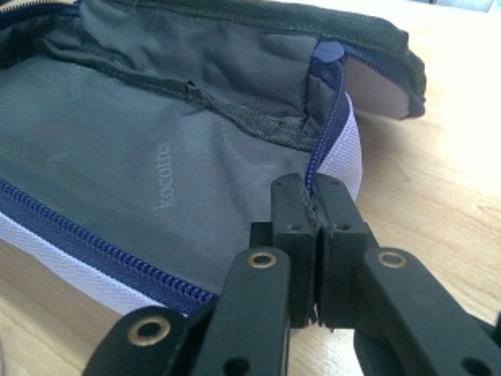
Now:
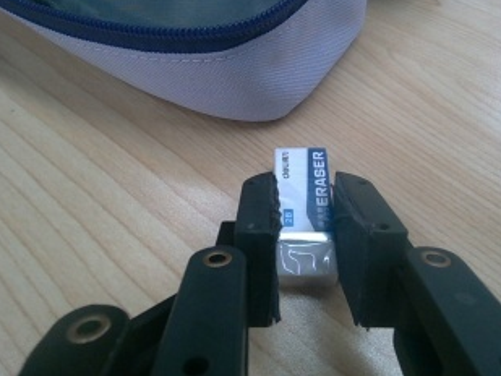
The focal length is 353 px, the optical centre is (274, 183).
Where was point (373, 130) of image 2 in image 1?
hidden
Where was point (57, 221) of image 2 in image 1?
out of view
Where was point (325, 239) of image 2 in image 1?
out of view
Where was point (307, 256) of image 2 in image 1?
out of view
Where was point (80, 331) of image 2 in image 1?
on the gripper
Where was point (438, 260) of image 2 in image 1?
on the gripper
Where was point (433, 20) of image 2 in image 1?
[408, 201]
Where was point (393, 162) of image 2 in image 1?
out of view
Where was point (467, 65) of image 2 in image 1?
[449, 253]
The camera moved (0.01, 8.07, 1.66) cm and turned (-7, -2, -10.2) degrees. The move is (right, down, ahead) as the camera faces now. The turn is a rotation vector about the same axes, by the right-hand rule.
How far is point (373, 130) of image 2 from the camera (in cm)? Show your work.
Same point in image 1: hidden, so can't triangulate
Estimated depth ≈ 13.5 cm
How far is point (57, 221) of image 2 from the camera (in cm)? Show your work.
Same point in image 1: out of view, so can't triangulate
Estimated depth ≈ 11.5 cm
